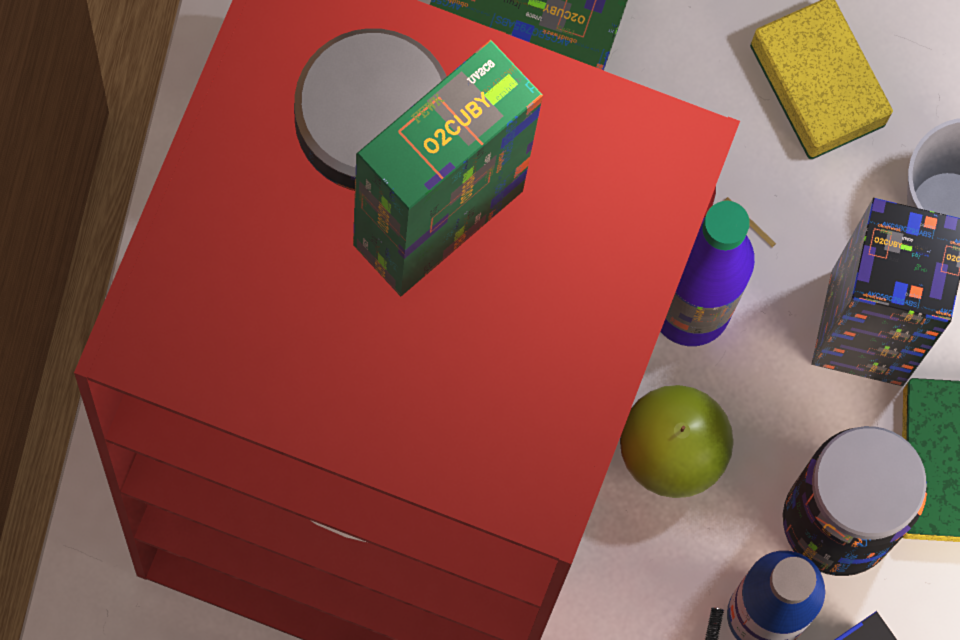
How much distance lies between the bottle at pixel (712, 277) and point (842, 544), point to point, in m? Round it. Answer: 0.2 m
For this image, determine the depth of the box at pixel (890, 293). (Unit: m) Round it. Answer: 2.3 m
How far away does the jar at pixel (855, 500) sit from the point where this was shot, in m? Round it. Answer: 2.3 m
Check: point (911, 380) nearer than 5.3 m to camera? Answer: yes
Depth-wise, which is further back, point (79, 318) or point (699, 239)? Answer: point (79, 318)
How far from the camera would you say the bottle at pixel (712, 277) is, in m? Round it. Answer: 2.3 m
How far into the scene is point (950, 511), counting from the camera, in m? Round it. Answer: 2.4 m
